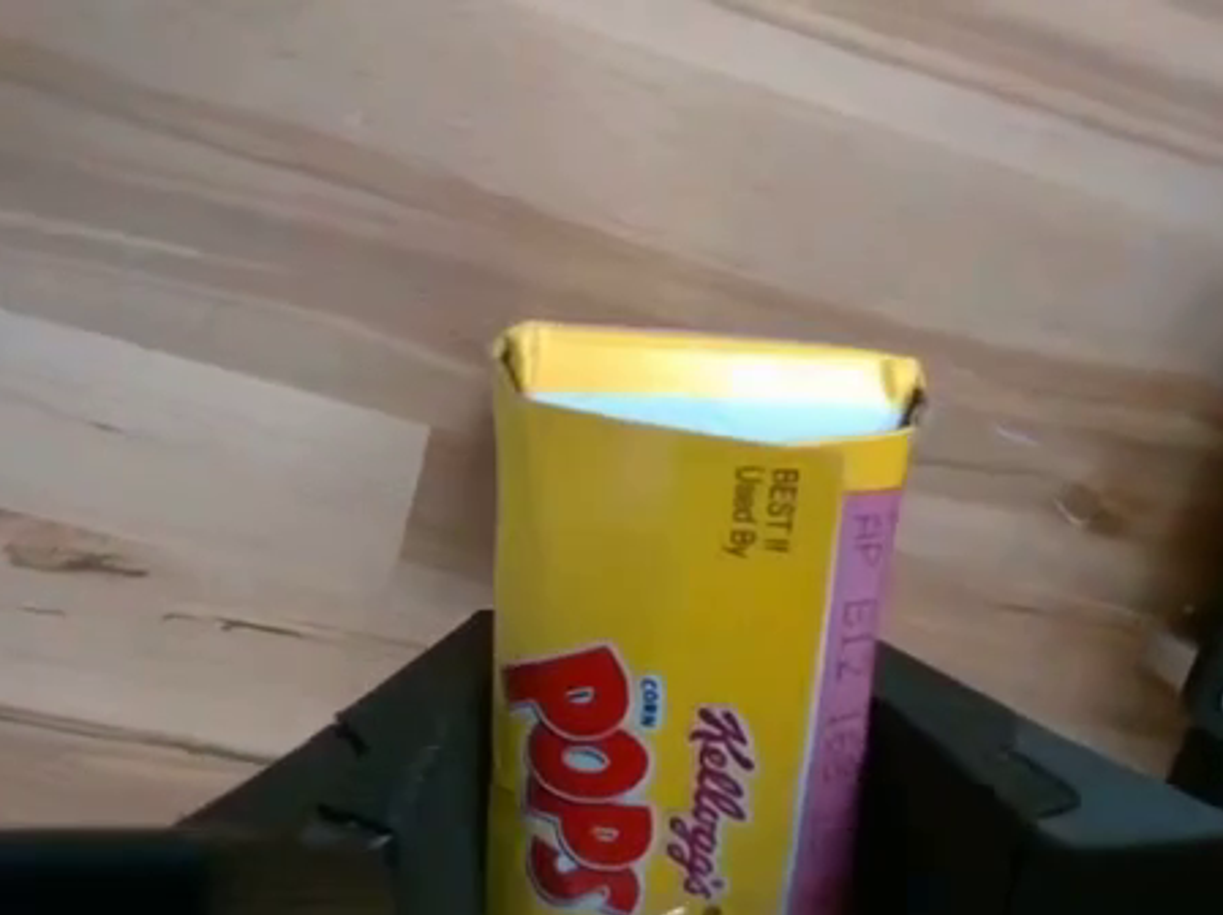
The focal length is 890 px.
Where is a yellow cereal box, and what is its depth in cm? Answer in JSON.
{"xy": [701, 450], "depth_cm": 7.1}
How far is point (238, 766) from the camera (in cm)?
21.4
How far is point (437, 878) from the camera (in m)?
0.071
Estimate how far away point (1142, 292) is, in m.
0.196
